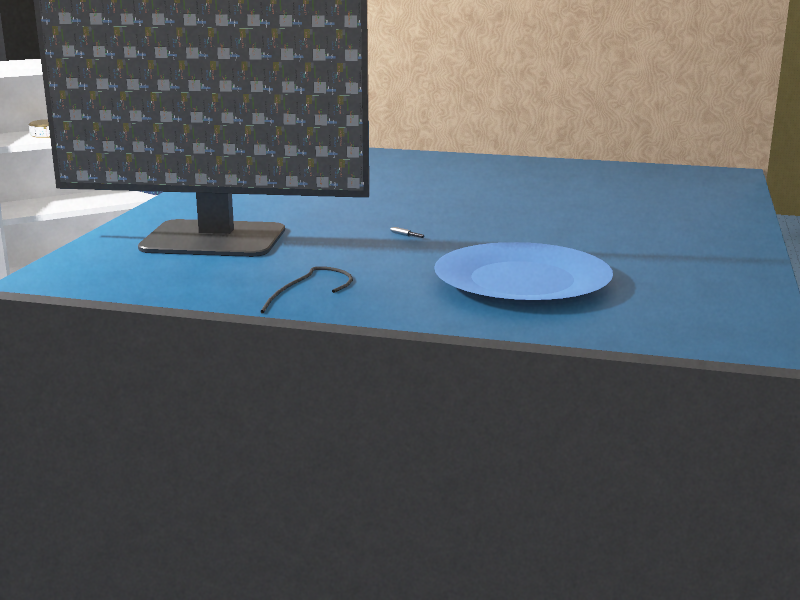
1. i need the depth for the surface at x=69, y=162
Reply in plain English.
About 172 cm.
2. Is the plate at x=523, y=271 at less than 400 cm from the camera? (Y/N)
Y
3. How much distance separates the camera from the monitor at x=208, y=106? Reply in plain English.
Looks like 166 cm.
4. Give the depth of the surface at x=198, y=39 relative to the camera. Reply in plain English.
Roughly 163 cm.
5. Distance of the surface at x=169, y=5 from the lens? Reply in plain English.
The depth is 161 cm.
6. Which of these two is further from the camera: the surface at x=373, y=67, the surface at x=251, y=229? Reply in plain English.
That's the surface at x=373, y=67.
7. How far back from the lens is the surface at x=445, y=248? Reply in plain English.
Looks like 170 cm.
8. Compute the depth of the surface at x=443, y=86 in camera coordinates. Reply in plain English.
Close to 234 cm.
